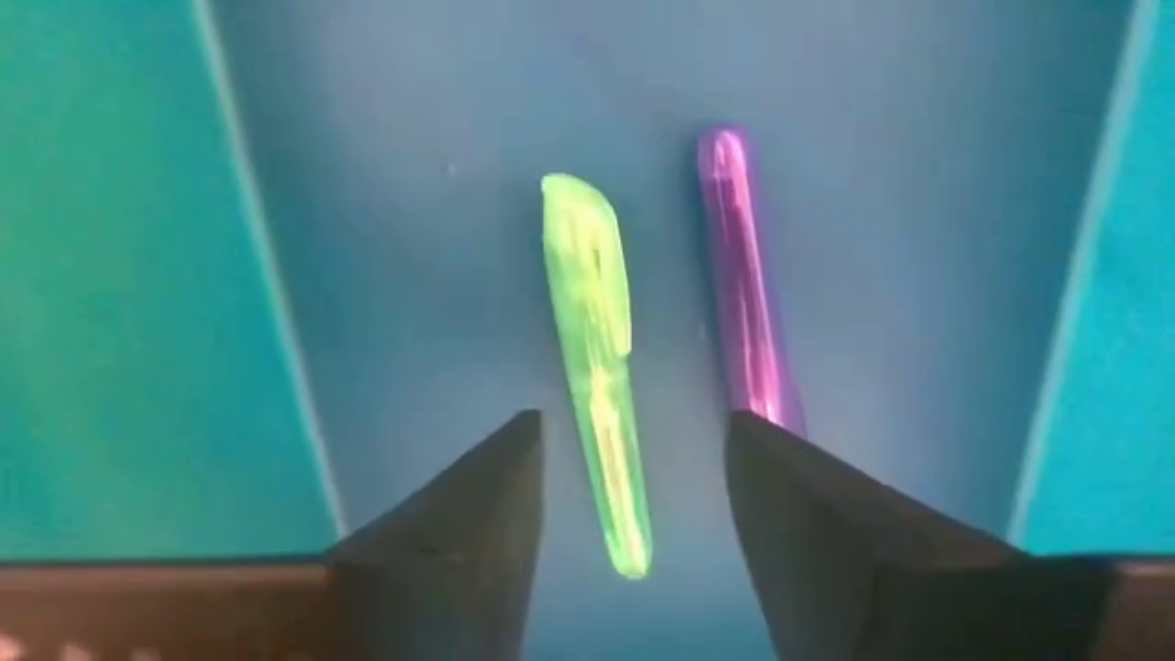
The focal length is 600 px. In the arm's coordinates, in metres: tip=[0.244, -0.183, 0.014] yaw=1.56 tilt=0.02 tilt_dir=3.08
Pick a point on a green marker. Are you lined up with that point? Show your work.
Green marker: at (599, 358)
Going straight down, the gripper lands at: (631, 392)
Offset right in the picture ≈ -0.007 m
Offset up in the picture ≈ 0.009 m
Picture right, in the arm's axes = (cos(yaw), sin(yaw)) = (cos(1.56), sin(1.56)) = (0.011, 1.000)
Picture up, in the arm's axes = (-sin(yaw), cos(yaw)) = (-1.000, 0.011)
Move = offset right · picture right + offset up · picture up = -0.007 · (0.011, 1.000) + 0.009 · (-1.000, 0.011) = (-0.009, -0.007) m
Goal = tip + move = (0.244, -0.183) + (-0.009, -0.007) = (0.235, -0.190) m
Length of the move = √((-0.009)² + (-0.007)²) = 0.011 m
Lined up (within 0.02 m)? 0.011 < 0.02, so yes
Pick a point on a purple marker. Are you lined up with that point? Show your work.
Purple marker: at (742, 302)
Going straight down, the gripper lands at: (631, 392)
Offset right in the picture ≈ 0.022 m
Offset up in the picture ≈ 0.020 m
Picture right, in the arm's axes = (cos(yaw), sin(yaw)) = (cos(1.56), sin(1.56)) = (0.011, 1.000)
Picture up, in the arm's axes = (-sin(yaw), cos(yaw)) = (-1.000, 0.011)
Move = offset right · picture right + offset up · picture up = 0.022 · (0.011, 1.000) + 0.020 · (-1.000, 0.011) = (-0.020, 0.022) m
Goal = tip + move = (0.244, -0.183) + (-0.020, 0.022) = (0.224, -0.161) m
Length of the move = √((-0.020)² + 0.022²) = 0.030 m
Lined up (within 0.02 m)? 0.030 ≥ 0.02, so no
